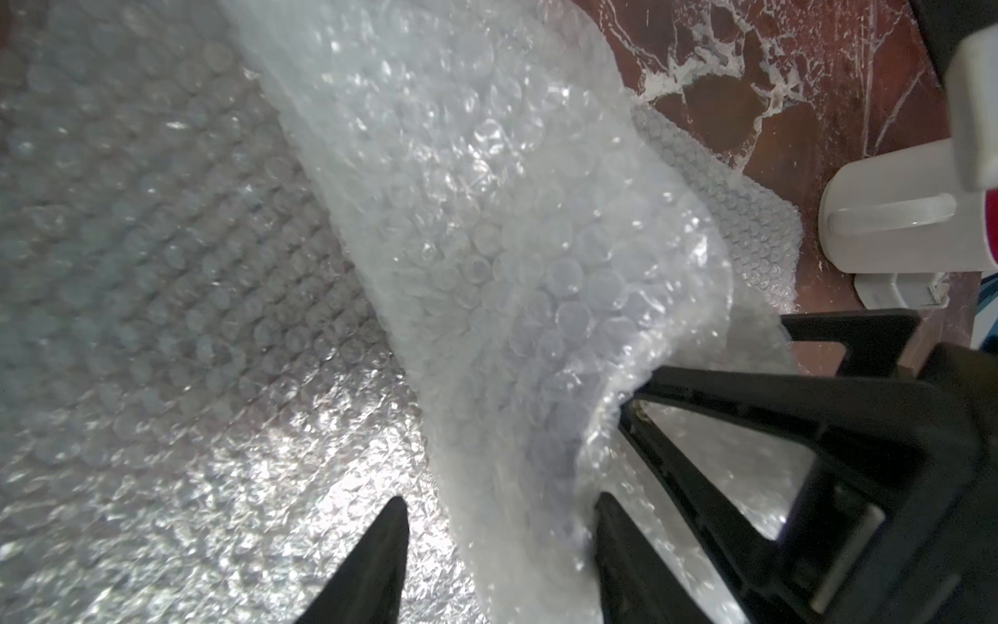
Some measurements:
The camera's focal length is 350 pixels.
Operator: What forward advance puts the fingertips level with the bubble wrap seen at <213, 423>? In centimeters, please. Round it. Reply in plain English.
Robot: Roughly 3 centimetres ahead of the tips.
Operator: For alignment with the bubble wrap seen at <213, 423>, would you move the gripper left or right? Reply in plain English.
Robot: Left, no doubt.
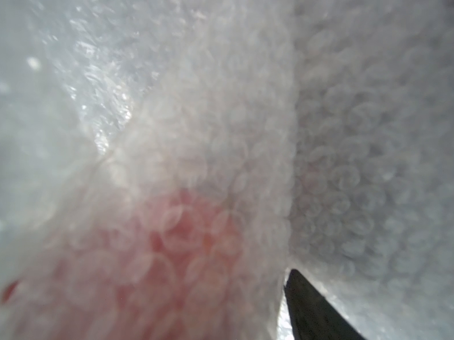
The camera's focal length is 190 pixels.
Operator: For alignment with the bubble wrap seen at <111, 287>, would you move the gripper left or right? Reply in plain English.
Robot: Left, no doubt.
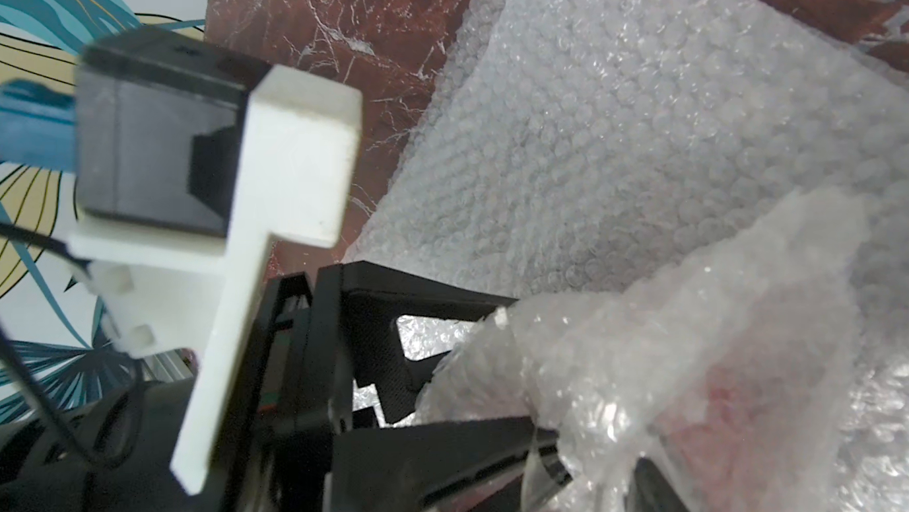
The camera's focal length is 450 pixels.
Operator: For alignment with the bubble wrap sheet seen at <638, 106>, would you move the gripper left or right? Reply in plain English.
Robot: Right, no doubt.
